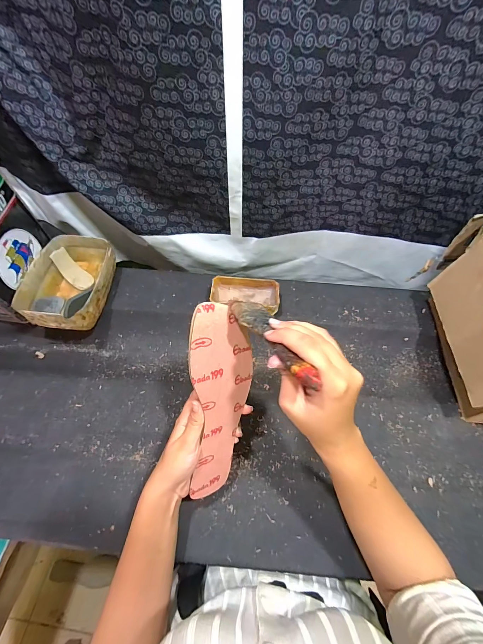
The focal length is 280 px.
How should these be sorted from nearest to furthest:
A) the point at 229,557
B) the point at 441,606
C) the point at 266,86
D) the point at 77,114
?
1. the point at 441,606
2. the point at 229,557
3. the point at 266,86
4. the point at 77,114

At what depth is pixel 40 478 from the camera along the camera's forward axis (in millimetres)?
402

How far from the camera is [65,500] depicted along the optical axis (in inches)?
15.24

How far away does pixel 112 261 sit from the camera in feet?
1.768

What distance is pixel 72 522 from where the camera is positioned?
0.375 meters

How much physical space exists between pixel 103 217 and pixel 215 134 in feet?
1.470

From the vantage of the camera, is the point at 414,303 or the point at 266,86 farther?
the point at 414,303

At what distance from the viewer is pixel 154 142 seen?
52.5cm

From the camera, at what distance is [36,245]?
513 mm

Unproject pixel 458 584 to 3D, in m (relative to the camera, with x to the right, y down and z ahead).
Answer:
(0.211, 0.255, 0.276)

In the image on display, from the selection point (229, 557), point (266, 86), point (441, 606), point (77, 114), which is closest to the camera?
point (441, 606)

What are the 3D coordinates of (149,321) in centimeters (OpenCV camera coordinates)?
(-17.9, -0.2, 54.9)

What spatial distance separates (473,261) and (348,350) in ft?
0.777

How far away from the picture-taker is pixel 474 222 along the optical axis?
1.570 ft

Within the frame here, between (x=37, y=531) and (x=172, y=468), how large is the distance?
22.0 centimetres

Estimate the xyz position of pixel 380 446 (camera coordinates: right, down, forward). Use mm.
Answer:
(212, 190, 432)

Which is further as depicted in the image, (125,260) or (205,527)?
(125,260)

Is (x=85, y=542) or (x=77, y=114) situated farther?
(x=77, y=114)

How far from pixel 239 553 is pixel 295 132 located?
0.661 m

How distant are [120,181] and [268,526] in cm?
70.2

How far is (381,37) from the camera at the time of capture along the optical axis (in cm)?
41.6

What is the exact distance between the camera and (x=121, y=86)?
46.3 centimetres

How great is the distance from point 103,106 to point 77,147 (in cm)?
11.3
